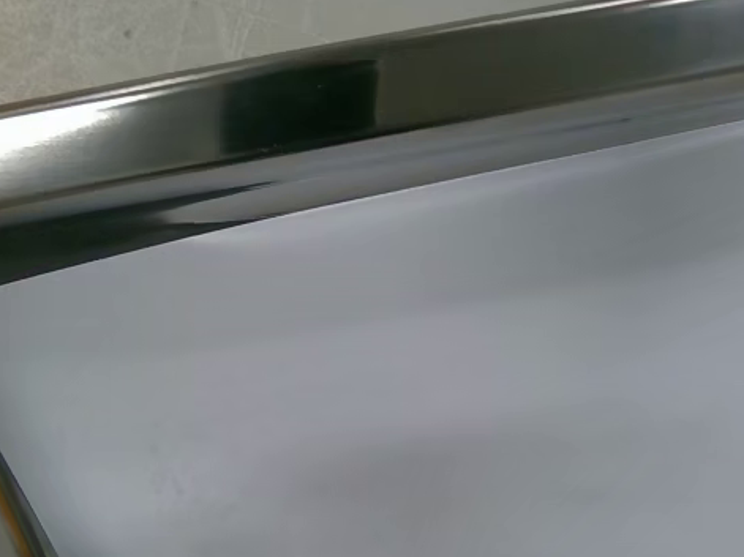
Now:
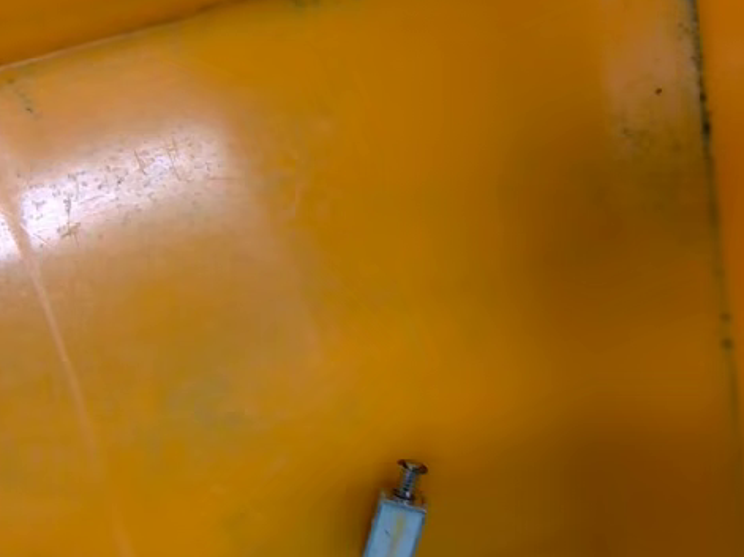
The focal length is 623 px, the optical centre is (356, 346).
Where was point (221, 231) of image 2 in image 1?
out of view
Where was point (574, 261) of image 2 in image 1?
out of view
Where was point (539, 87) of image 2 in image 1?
out of view
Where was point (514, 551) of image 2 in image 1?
out of view
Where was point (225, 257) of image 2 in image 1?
out of view
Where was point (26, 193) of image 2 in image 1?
out of view
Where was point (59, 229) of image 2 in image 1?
out of view
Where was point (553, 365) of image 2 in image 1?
out of view
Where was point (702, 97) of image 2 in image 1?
out of view
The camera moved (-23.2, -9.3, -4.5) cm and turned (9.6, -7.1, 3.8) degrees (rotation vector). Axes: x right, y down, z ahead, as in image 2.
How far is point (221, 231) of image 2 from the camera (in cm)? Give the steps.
Match in image 1: out of view, so can't triangulate
Depth by eye ≈ 13.9 cm
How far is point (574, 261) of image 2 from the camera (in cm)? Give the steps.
Match in image 1: out of view, so can't triangulate
Depth by eye ≈ 14.0 cm
